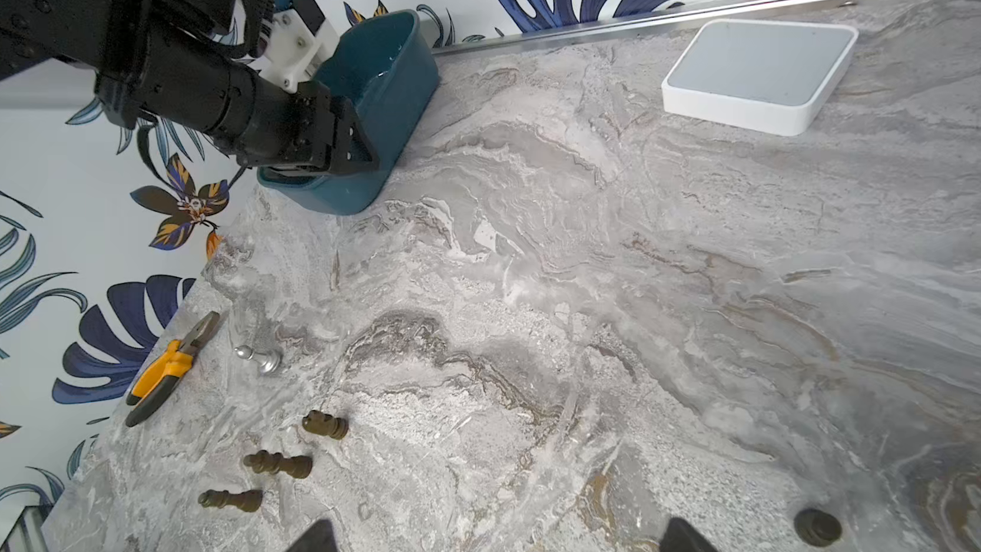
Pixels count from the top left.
From the camera's view, to reach the silver pawn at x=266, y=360, which way must the small white box at x=756, y=73 travel horizontally?
left
Does the silver pawn have to move farther from or closer to the camera to get to the small white box at x=756, y=73?
closer
Relative to the silver pawn, is the small white box at x=756, y=73 up or down in the image?
up
